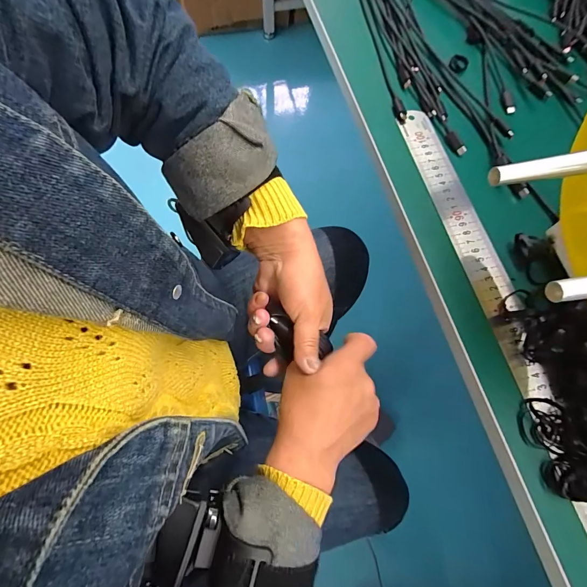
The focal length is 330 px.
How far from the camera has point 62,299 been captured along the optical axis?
0.119m

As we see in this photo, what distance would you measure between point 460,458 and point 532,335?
800mm

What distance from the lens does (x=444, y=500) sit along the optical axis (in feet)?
2.955

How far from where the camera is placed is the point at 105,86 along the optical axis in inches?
7.95

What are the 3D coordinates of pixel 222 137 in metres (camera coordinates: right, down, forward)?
(-0.051, -0.113, 0.240)

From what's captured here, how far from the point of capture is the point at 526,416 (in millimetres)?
264

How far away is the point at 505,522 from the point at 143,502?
3.405 feet

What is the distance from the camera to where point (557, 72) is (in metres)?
0.395

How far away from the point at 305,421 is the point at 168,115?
0.784ft

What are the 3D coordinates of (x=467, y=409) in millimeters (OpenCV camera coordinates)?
(492, 329, 944)

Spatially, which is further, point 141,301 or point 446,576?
point 446,576

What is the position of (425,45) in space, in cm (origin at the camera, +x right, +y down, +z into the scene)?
(16.1, -30.3, 40.8)

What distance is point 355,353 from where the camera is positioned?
0.880ft

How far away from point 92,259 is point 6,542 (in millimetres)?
85

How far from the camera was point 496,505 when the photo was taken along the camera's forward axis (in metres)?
0.850

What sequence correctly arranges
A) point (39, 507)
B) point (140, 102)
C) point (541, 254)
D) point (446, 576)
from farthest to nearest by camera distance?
point (446, 576) > point (541, 254) > point (140, 102) > point (39, 507)

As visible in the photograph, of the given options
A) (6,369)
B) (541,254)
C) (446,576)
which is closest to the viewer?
(6,369)

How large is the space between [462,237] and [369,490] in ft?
1.121

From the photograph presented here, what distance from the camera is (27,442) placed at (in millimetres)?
119

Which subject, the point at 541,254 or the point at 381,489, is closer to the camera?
the point at 541,254

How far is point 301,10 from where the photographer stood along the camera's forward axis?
1.510 meters

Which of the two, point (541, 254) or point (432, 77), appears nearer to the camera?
point (541, 254)

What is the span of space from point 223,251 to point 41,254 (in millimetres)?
192
